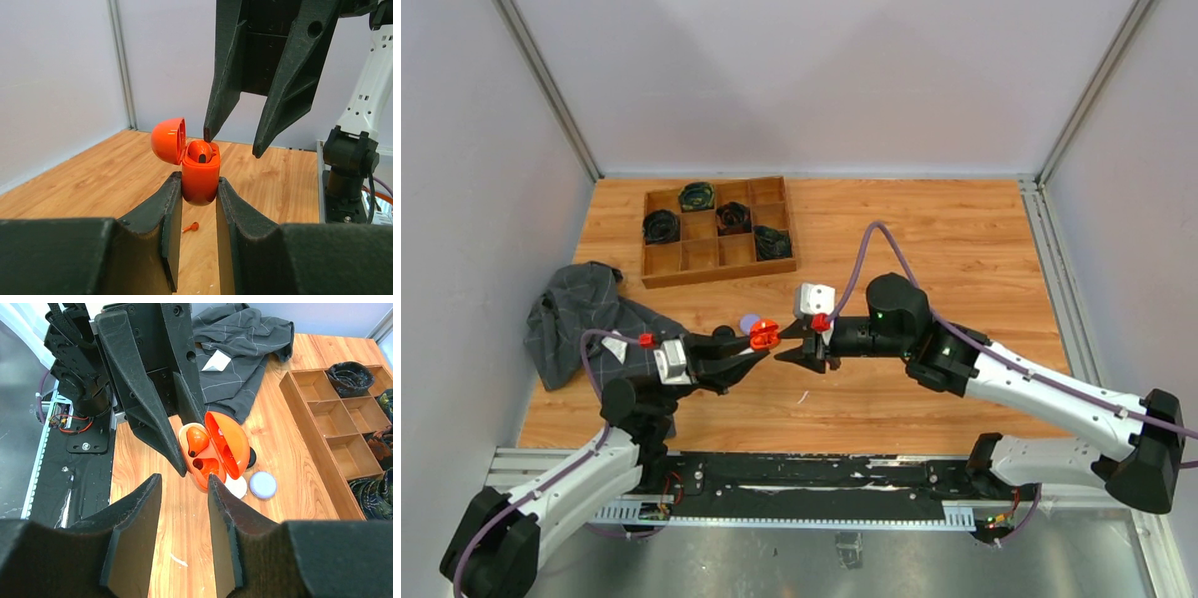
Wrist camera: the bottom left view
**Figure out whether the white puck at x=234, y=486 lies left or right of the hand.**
right

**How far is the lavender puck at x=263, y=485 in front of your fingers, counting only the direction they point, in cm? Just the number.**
14.2

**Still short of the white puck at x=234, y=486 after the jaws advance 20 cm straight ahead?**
no

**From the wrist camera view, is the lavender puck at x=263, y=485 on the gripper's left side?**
no

